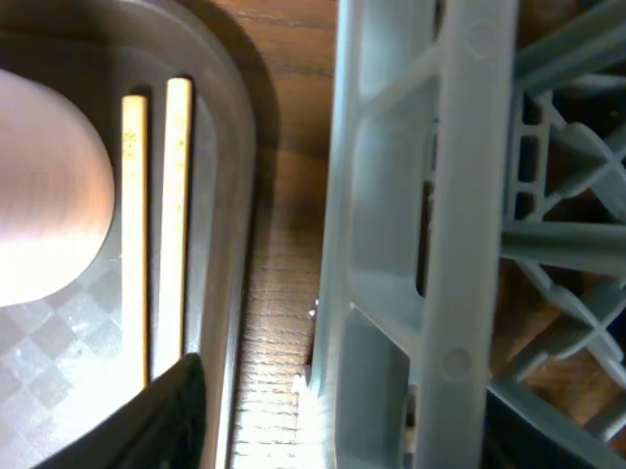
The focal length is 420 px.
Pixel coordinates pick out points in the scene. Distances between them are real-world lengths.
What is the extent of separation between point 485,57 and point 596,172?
10.8cm

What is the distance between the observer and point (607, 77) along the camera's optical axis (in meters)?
0.14

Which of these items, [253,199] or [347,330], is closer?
[347,330]

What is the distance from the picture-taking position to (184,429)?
0.08 meters

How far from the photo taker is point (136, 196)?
5.42 inches

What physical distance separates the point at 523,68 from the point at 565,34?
0.02m

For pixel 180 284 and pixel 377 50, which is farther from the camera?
pixel 180 284

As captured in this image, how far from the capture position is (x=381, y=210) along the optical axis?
0.09m

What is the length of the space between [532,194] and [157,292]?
0.13 meters

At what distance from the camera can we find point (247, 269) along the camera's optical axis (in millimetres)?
149

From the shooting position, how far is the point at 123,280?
0.14 m

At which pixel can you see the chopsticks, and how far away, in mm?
(174, 224), 139 mm

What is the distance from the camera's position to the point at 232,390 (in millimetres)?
149

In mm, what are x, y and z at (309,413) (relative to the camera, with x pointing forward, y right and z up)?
(154, -1, -65)

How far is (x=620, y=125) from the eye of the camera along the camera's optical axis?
0.471 ft

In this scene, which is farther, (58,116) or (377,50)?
(58,116)

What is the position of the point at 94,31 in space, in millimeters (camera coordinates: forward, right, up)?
(136, -72, 67)

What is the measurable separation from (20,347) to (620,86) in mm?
219
